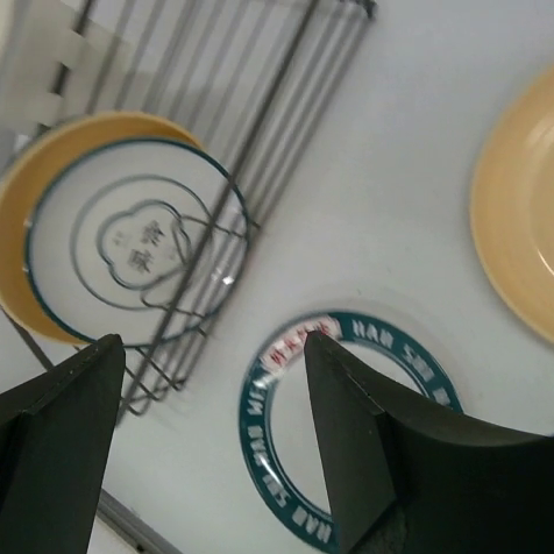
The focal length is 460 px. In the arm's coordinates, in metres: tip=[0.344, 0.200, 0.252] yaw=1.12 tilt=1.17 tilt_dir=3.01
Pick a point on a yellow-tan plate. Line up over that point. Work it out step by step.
Yellow-tan plate: at (13, 233)
Spot straight below the gripper: (410, 354)
Error right in the image ≈ -0.213 m
Error up in the image ≈ 0.087 m
Image right, in the arm's axes = (cos(yaw), sin(yaw)) = (cos(1.12), sin(1.12)) = (0.436, 0.900)
Image up, in the arm's axes = (-sin(yaw), cos(yaw)) = (-0.900, 0.436)
Move = error right * image right + error up * image up = -0.213 * (0.436, 0.900) + 0.087 * (-0.900, 0.436) = (-0.171, -0.154) m
New position = tip + move = (0.344, 0.200) + (-0.171, -0.154) = (0.173, 0.046) m
Length of the move = sqrt((-0.171)^2 + (-0.154)^2) = 0.230 m
Already lined up (within 0.02 m)? 0.230 >= 0.02, so no
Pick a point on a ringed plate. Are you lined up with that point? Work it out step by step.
Ringed plate: at (136, 239)
Spot straight below the gripper: (410, 354)
Error right in the image ≈ -0.182 m
Error up in the image ≈ 0.096 m
Image right, in the arm's axes = (cos(yaw), sin(yaw)) = (cos(1.12), sin(1.12)) = (0.436, 0.900)
Image up, in the arm's axes = (-sin(yaw), cos(yaw)) = (-0.900, 0.436)
Move = error right * image right + error up * image up = -0.182 * (0.436, 0.900) + 0.096 * (-0.900, 0.436) = (-0.166, -0.122) m
New position = tip + move = (0.344, 0.200) + (-0.166, -0.122) = (0.178, 0.078) m
Length of the move = sqrt((-0.166)^2 + (-0.122)^2) = 0.206 m
Lined up (within 0.02 m)? 0.206 >= 0.02, so no
